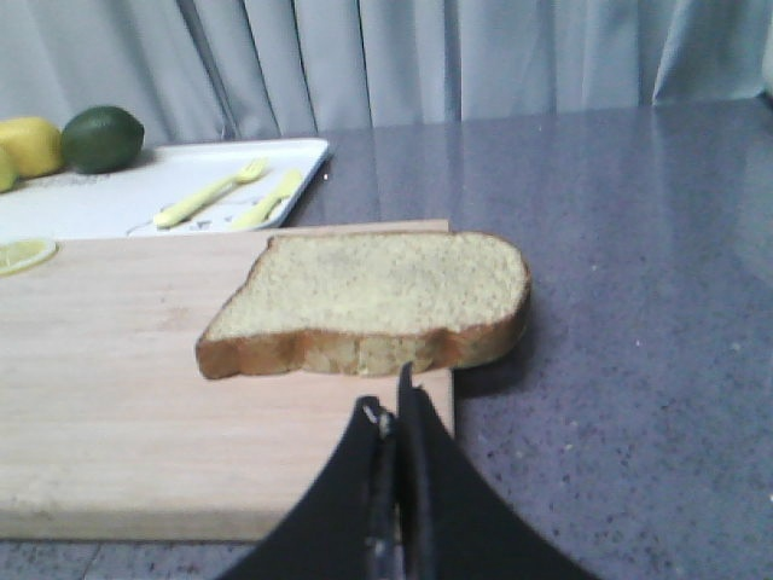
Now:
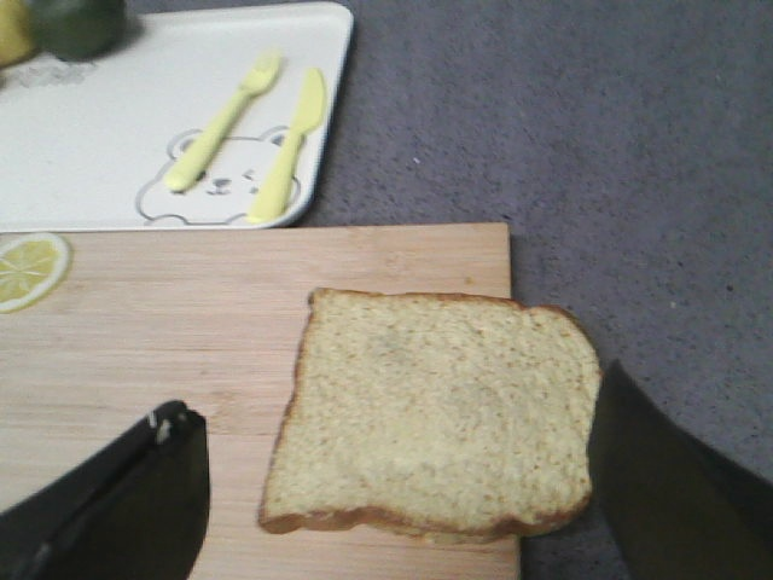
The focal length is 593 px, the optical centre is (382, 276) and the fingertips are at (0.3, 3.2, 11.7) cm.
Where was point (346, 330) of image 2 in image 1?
[299, 252]
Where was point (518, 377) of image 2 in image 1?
[450, 264]
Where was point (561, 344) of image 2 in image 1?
[488, 249]
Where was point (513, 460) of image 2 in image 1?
[443, 301]
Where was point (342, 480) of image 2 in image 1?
[283, 318]
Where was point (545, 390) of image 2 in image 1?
[473, 268]
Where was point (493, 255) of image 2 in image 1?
[435, 227]
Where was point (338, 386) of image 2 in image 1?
[288, 276]
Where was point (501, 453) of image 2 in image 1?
[432, 298]
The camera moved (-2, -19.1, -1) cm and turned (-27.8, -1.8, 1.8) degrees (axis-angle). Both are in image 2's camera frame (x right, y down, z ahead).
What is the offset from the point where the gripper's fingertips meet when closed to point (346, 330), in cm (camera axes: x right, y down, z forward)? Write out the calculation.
In image 1: (299, 252)
Lens distortion: small
Corrected for the turn = (299, 252) rotated by (27.8, 1.8, -1.8) degrees = (301, -64)
Disparity in y = -64 - 330 = -394 px
Pixels from centre = -64 - 276 = -340 px
Depth = (focal length * move down - pixels from centre * move ahead) / disparity = (593 * (-19.1) - (-340) * (-1)) / (-394) = (-11326.3 - 340) / (-394) = -11666.3 / (-394) = 29.6 cm
Right of the camera = (x - centre x) * depth / focal length = (346 - 382) * 29.6 / 593 = -1.8 cm
Down from the camera = (y - centre y) * depth / focal length = (330 - 276) * 29.6 / 593 = 2.7 cm
Offset = (right, down, depth) - fingertips = (-1.8, 2.7, 29.6) - (0.3, 3.2, 11.7) = (-2.1, -0.5, 17.9) cm
If I closed now, would that point be between the fingertips? no
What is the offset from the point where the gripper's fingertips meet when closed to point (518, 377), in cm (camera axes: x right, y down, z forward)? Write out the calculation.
In image 1: (450, 264)
Lens distortion: small
Corrected for the turn = (450, 264) rotated by (27.8, 1.8, -1.8) degrees = (475, -56)
Disparity in y = -56 - 377 = -433 px
Pixels from centre = -56 - 276 = -332 px
Depth = (focal length * move down - pixels from centre * move ahead) / disparity = (593 * (-19.1) - (-332) * (-1)) / (-433) = (-11326.3 - 332) / (-433) = -11658.3 / (-433) = 26.9 cm
Right of the camera = (x - centre x) * depth / focal length = (518 - 382) * 26.9 / 593 = 6.2 cm
Down from the camera = (y - centre y) * depth / focal length = (377 - 276) * 26.9 / 593 = 4.6 cm
Offset = (right, down, depth) - fingertips = (6.2, 4.6, 26.9) - (0.3, 3.2, 11.7) = (5.9, 1.4, 15.2) cm
If I closed now, would that point be between the fingertips? no
